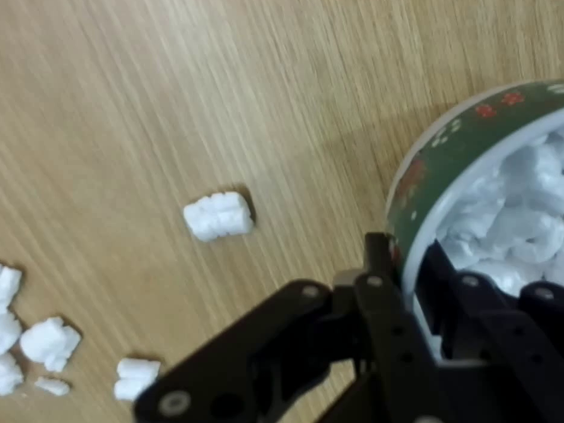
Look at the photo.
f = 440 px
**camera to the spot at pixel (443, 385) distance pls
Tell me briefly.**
Depth: 79 millimetres.

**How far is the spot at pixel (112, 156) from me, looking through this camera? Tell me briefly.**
Estimated at 220 millimetres.

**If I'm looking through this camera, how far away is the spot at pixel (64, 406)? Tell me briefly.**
The depth is 286 millimetres.

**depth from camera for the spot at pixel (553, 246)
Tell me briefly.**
Approximately 171 millimetres.

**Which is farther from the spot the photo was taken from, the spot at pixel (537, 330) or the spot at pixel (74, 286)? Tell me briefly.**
The spot at pixel (74, 286), I'd say.

